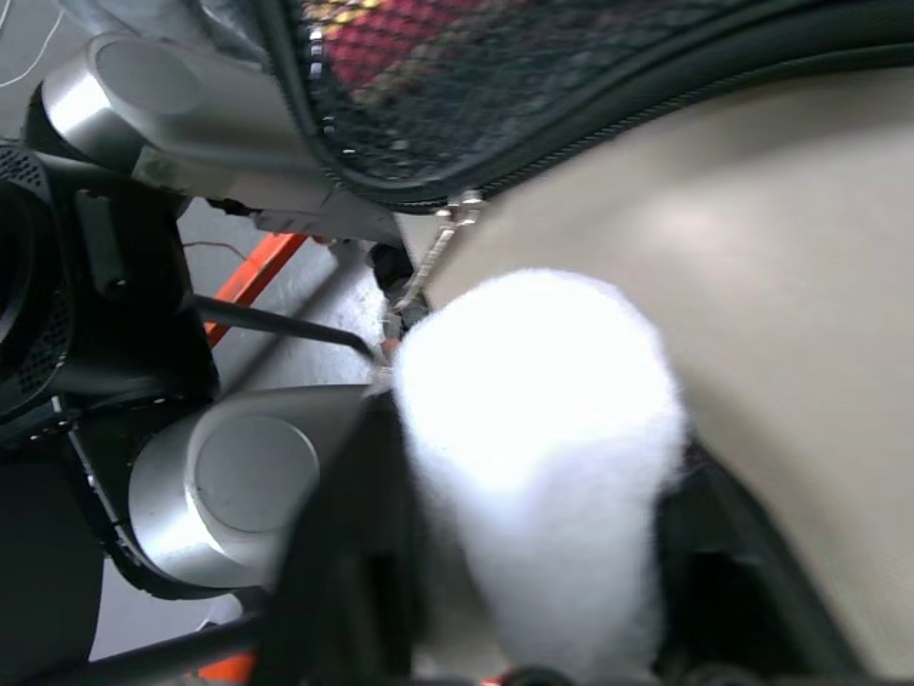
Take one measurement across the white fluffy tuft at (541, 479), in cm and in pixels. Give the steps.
Actual size ≈ 3.1 cm
Edges: (435, 510), (684, 438)
Size in the image = √((684 − 435)² + (510 − 438)²) = 259 px
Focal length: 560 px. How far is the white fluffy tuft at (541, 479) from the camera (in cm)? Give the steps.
Distance from the camera = focal length × actual size ÷ size in the image = 560 × 3.1 ÷ 259 = 6.7 cm
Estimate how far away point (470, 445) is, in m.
0.066
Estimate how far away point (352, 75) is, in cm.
13.4
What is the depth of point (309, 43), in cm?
13.7
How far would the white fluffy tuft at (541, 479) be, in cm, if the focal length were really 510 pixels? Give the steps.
Distance from the camera = focal length × actual size ÷ size in the image = 510 × 3.1 ÷ 259 = 6.1 cm
